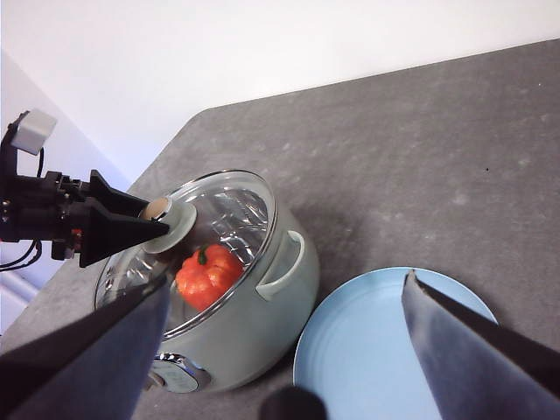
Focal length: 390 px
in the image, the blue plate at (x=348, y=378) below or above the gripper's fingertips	Below
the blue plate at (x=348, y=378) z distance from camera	69mm
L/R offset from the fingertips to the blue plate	Right: 11mm
